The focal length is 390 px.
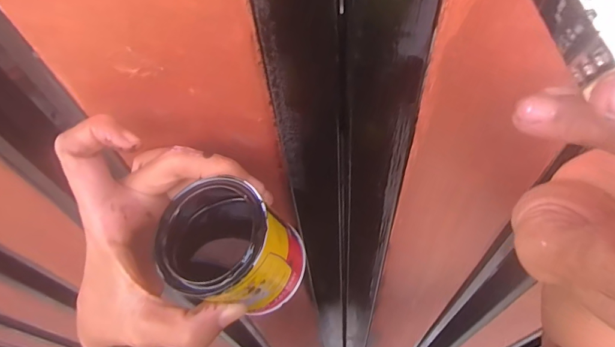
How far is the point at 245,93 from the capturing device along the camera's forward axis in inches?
7.61

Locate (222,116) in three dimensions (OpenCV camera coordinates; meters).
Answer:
(-0.045, -0.030, 0.209)

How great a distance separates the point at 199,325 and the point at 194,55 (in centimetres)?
12.2

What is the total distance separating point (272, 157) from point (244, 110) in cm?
4.3

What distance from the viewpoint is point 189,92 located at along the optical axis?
192 millimetres

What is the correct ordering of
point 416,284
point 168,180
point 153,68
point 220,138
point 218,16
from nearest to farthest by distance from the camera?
point 218,16
point 153,68
point 168,180
point 220,138
point 416,284

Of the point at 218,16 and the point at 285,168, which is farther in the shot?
the point at 285,168

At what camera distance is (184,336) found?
18.0 centimetres

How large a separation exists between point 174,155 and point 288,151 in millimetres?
64

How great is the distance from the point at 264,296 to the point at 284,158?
0.267 ft

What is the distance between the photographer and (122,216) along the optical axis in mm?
195

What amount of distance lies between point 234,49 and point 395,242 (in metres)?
0.222

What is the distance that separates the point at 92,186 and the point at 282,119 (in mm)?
98

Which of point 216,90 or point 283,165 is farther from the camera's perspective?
point 283,165

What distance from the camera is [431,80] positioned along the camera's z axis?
0.184 m

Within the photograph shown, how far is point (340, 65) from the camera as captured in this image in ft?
0.578

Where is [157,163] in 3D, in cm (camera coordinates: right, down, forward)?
(-7.6, -0.5, 20.0)

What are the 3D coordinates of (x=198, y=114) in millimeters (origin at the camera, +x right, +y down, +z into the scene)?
(-57, -31, 207)

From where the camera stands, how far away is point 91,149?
18.8cm

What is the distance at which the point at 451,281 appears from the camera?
0.420m

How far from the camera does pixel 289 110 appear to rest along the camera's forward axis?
7.89 inches

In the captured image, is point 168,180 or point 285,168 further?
point 285,168

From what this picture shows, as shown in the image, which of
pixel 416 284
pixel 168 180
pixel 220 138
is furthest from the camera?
pixel 416 284
